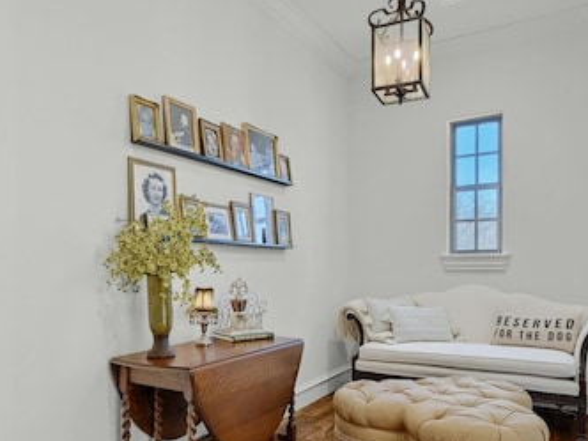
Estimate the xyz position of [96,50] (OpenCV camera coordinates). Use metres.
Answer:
(-0.84, -0.71, 2.28)

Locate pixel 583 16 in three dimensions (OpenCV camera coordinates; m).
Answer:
(2.07, -1.44, 4.12)

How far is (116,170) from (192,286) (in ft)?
2.43

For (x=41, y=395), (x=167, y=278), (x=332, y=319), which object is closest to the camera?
(x=41, y=395)

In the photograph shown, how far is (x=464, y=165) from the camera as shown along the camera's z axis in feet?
14.8

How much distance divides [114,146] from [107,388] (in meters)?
1.06

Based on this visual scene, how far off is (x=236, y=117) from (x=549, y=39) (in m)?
2.62

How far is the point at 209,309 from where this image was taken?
2.44 meters

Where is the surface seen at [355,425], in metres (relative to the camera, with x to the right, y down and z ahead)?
(0.28, 0.97, 2.41)

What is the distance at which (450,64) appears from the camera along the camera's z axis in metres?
4.61

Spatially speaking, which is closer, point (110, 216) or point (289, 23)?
point (110, 216)

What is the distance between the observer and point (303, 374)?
12.4ft

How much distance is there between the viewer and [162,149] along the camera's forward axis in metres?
2.57

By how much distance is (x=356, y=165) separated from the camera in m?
4.86

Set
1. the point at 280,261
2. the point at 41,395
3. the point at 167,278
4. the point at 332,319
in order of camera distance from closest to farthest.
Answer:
the point at 41,395 < the point at 167,278 < the point at 280,261 < the point at 332,319

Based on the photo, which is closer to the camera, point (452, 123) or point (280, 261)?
point (280, 261)

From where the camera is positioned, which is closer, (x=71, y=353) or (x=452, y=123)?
(x=71, y=353)

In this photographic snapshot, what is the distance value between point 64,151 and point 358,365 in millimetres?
2584

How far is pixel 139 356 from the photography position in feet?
7.31

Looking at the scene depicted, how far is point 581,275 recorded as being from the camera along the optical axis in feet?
13.1

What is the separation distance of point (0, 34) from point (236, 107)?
5.10 ft

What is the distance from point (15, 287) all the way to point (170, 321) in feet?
2.13

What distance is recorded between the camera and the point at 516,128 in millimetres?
4346
